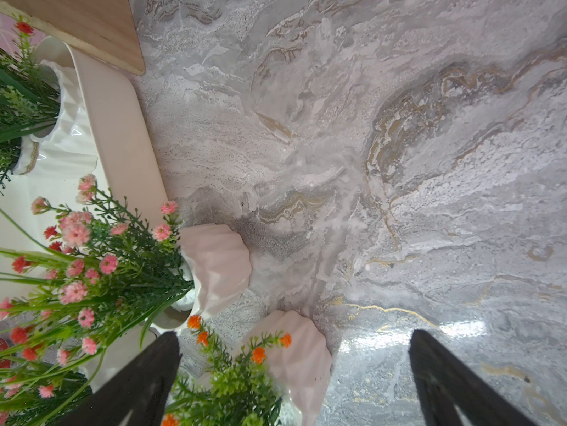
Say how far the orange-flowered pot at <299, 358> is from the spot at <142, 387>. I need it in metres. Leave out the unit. 0.146
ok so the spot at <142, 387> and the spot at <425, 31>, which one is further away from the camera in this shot spot at <425, 31>
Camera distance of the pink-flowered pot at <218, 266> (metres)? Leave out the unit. 0.224
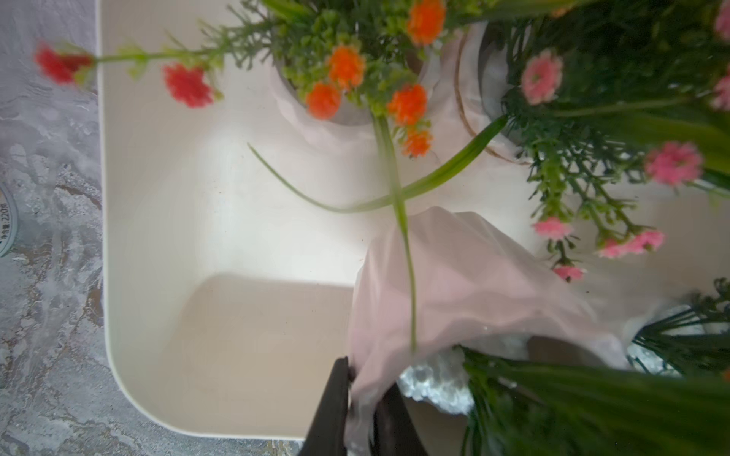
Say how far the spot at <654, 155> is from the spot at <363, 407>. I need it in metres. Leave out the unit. 0.098
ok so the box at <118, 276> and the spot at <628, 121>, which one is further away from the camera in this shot box at <118, 276>
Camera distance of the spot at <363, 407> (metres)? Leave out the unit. 0.069
